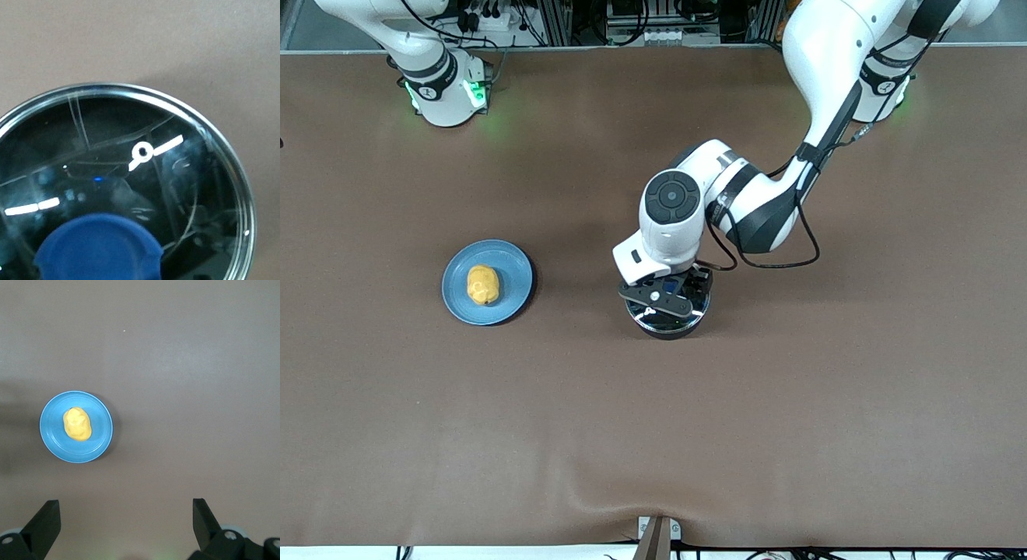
The vector from the blue knob seen at column 100, row 277 to the point at column 109, row 32 has a length of 0.181 m.
The 3D distance between the point at column 155, row 180 and the point at column 14, row 83 comes to 0.134 m.
The z-distance from the camera to the blue knob seen at column 100, row 277 is 0.149 m.
Measured from the camera, the point at column 204, row 6 is 0.268 m away.
A string stretched from the point at column 30, row 199 to the point at column 211, row 11 would measure 0.186 m.
The depth gap between the point at column 155, row 180 and the farther point at column 14, row 83 is 0.053 m.
The z-distance from the camera to the point at column 273, row 91 is 0.280 m.
The camera is separated from the point at column 30, row 199 by 0.204 m.
